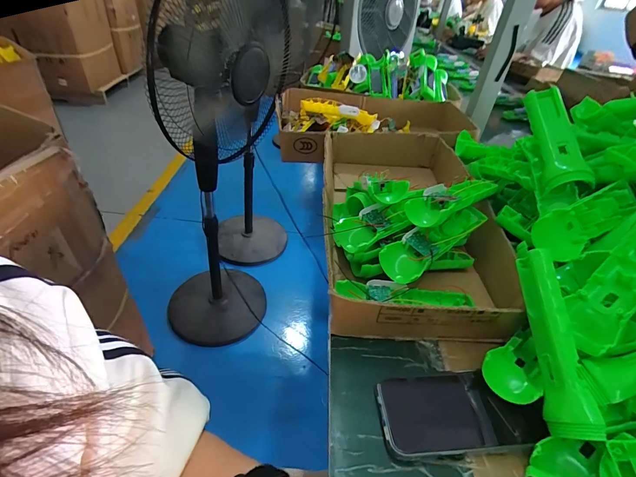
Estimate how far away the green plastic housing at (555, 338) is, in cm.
30.9
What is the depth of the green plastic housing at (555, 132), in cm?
42.8
